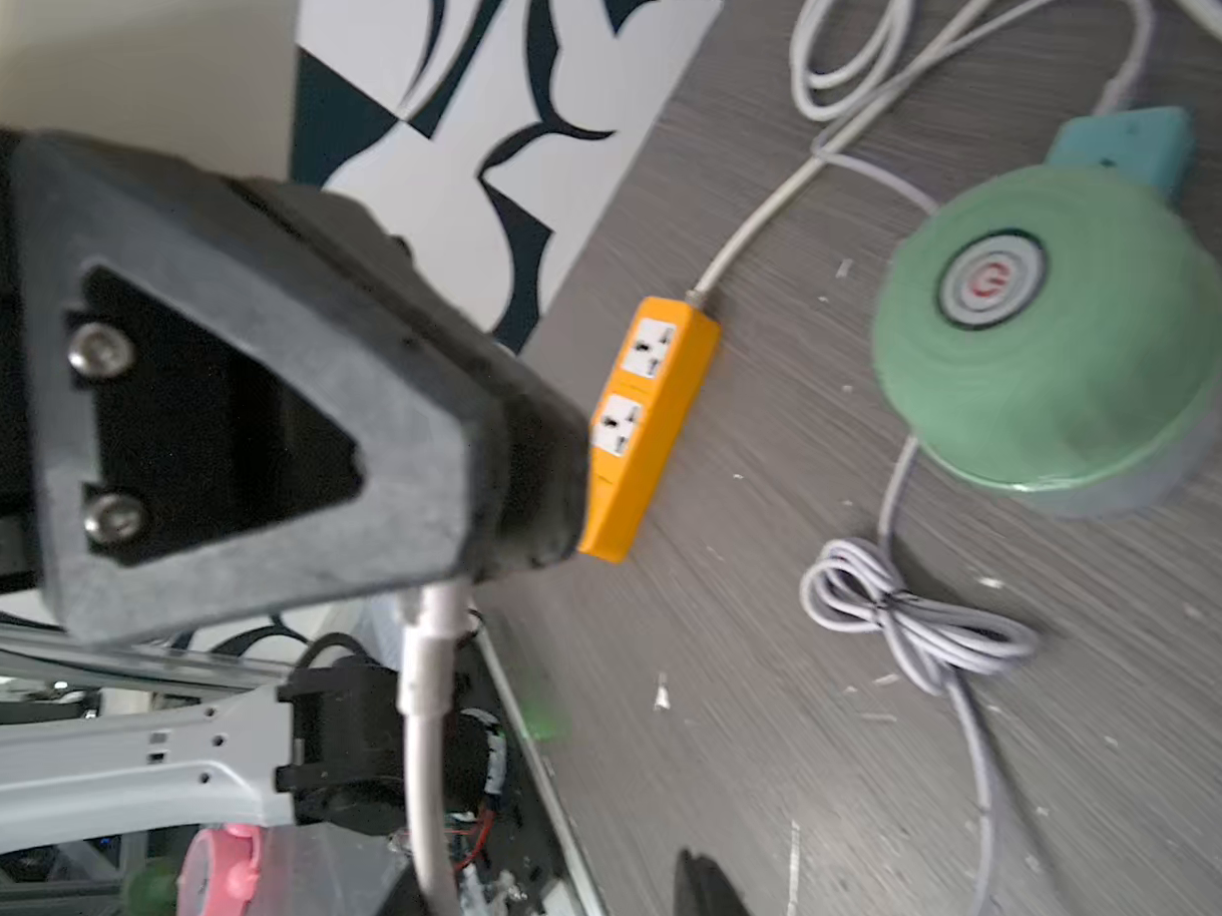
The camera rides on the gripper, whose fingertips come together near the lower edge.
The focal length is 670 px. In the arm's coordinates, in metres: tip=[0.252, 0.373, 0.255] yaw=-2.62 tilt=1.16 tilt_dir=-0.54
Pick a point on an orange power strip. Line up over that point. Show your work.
Orange power strip: pixel (661, 366)
Going straight down, the gripper lands at: (1076, 881)
Offset right in the image ≈ -0.134 m
Offset up in the image ≈ 0.260 m
Image right, in the arm's axes = (cos(yaw), sin(yaw)) = (cos(-2.62), sin(-2.62)) = (-0.867, -0.498)
Image up, in the arm's axes = (-sin(yaw), cos(yaw)) = (0.498, -0.867)
Move = offset right · image right + offset up · image up = -0.134 · (-0.867, -0.498) + 0.260 · (0.498, -0.867) = (0.246, -0.159) m
Target = tip + move = (0.252, 0.373) + (0.246, -0.159) = (0.498, 0.214) m
Length of the move = √(0.246² + (-0.159)²) = 0.293 m
Already lined up (within 0.02 m)? 0.293 ≥ 0.02, so no
